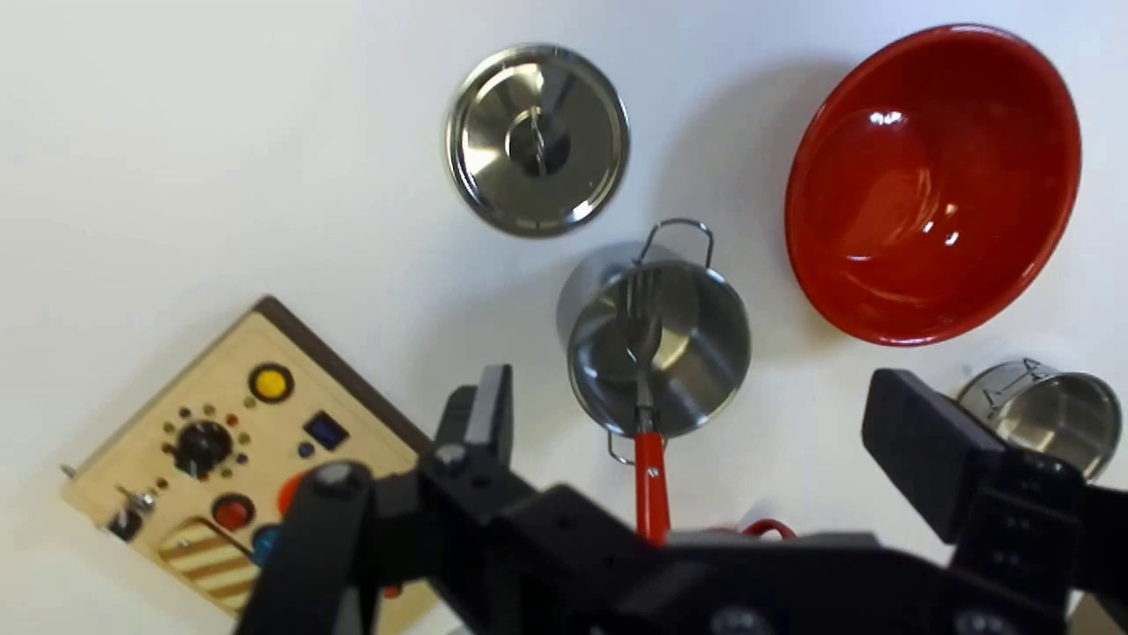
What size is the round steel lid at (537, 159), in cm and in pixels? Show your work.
Actual size ≈ 9.9 cm
Edge pixels: (537, 45), (537, 235)
Size in pixels = 235 - 45 = 190 px
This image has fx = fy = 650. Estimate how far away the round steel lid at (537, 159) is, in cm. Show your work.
Depth = focal length * actual size / size in pixels = 650 * 9.9 / 190 = 33.9 cm
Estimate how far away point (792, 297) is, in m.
0.400
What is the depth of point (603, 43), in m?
0.341
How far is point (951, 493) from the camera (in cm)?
12.8
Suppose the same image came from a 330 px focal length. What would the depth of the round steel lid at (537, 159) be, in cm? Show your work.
Depth = focal length * actual size / size in pixels = 330 * 9.9 / 190 = 17.2 cm
